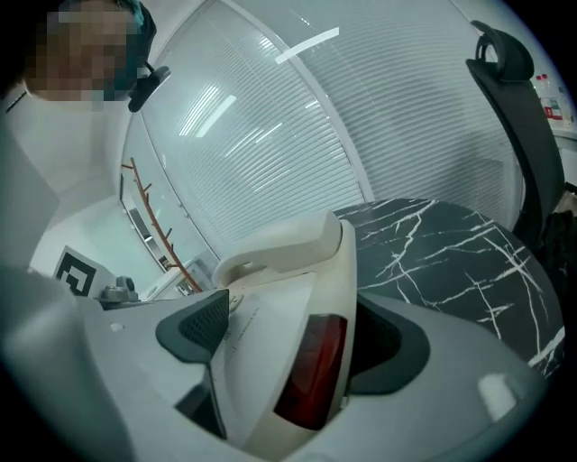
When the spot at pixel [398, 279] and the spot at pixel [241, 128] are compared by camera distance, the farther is the spot at pixel [241, 128].
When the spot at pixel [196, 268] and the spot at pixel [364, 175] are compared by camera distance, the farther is the spot at pixel [196, 268].
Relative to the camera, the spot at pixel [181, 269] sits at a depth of 88.5 cm.
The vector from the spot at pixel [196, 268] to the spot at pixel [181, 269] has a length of 32.8 cm.
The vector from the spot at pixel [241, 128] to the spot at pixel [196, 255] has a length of 114.2 cm.
